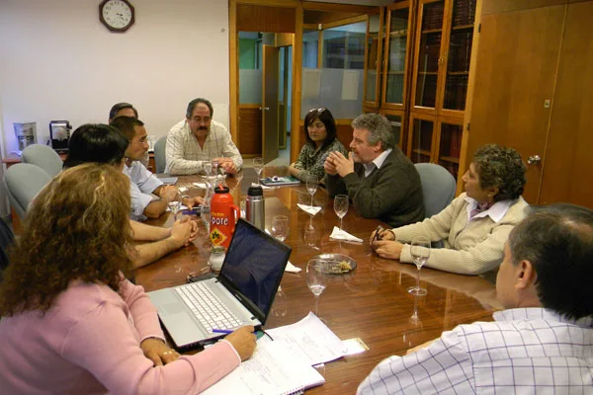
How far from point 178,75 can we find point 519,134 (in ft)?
11.0

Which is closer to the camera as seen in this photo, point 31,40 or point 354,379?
point 354,379

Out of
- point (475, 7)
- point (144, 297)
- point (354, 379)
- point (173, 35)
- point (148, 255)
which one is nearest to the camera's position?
point (354, 379)

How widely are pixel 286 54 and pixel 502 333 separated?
7595mm

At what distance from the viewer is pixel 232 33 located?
4996 millimetres

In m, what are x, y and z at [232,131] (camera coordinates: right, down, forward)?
(-0.72, -0.74, 5.24)

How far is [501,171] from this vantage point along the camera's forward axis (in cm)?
183

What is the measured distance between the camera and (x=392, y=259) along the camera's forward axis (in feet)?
5.98

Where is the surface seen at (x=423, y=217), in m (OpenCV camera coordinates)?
(0.71, 0.11, 2.60)

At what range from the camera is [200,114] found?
365 cm

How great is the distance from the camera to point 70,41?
4.50 meters

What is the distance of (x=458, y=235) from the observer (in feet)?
6.76

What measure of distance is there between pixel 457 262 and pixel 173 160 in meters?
2.40

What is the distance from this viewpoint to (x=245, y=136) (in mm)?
7738

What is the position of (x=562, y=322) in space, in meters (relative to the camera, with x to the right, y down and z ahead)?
(0.52, 0.24, 0.91)

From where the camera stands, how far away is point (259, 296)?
4.24ft

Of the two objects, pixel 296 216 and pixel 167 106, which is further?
pixel 167 106

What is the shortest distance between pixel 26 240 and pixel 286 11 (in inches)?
191

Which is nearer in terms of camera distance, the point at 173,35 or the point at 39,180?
the point at 39,180

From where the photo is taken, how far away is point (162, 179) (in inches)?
126

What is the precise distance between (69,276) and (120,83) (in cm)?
420

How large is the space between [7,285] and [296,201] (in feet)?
5.91

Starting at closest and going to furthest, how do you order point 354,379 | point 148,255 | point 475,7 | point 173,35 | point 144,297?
1. point 354,379
2. point 144,297
3. point 148,255
4. point 475,7
5. point 173,35
